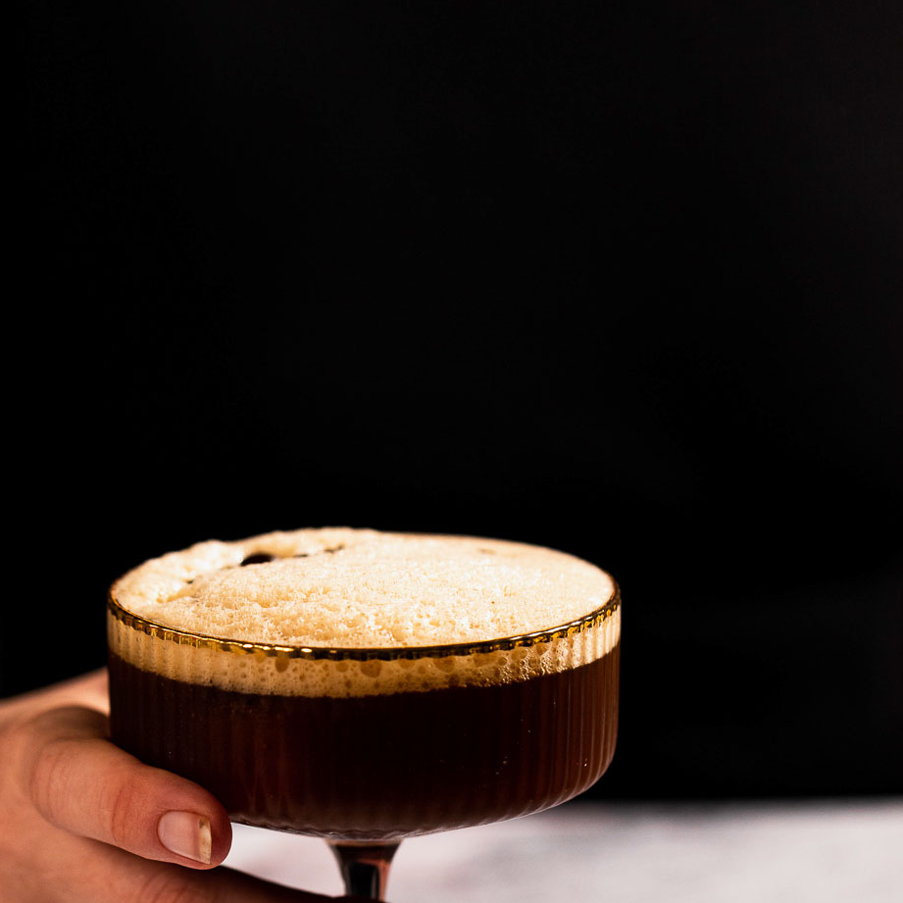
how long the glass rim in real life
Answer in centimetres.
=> Along its longest axis, the glass rim measures 10.2 cm.
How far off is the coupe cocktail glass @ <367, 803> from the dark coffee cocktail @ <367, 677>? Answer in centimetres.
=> Measured in 3D, the distance from the dark coffee cocktail @ <367, 677> to the coupe cocktail glass @ <367, 803> is 2.8 cm.
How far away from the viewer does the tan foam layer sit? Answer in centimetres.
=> The tan foam layer appears at a camera distance of 58.0 cm.
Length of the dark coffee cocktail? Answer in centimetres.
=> Judging from the image, the dark coffee cocktail is about 10.5 cm long.
